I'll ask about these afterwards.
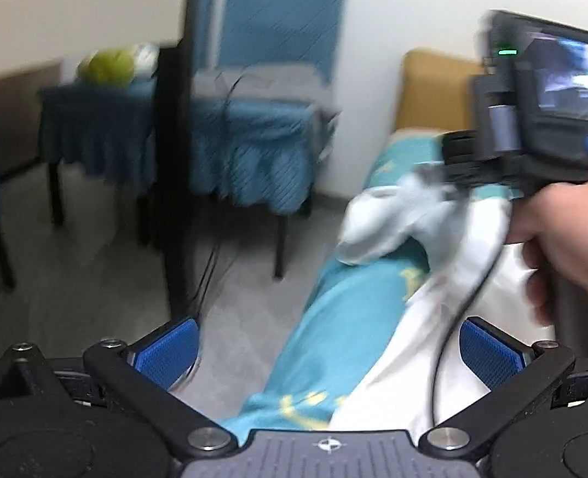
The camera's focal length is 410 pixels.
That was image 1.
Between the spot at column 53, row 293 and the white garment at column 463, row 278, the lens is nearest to the white garment at column 463, row 278.
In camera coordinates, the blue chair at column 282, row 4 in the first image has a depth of 40.6 inches.
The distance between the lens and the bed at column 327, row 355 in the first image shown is 12.4 inches.
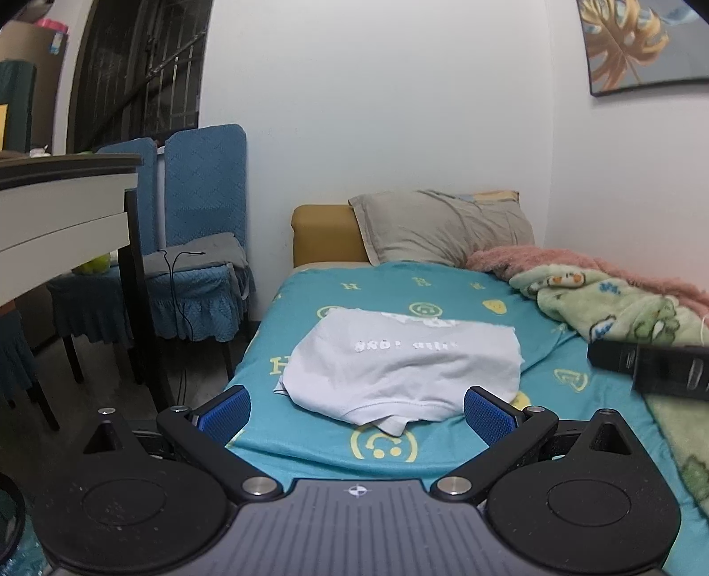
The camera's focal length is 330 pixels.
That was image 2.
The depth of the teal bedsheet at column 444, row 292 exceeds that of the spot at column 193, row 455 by 31.1 inches.
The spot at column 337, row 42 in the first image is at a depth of 41.9 inches.
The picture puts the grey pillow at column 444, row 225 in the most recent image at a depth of 43.0 inches.
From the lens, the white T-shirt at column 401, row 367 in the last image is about 15.7 inches away.
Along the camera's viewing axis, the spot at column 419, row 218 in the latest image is 43.1 inches out.
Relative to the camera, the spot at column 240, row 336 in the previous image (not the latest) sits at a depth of 33.4 inches.
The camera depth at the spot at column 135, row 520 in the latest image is 1.5 inches.
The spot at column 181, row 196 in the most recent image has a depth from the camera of 46.3 inches.
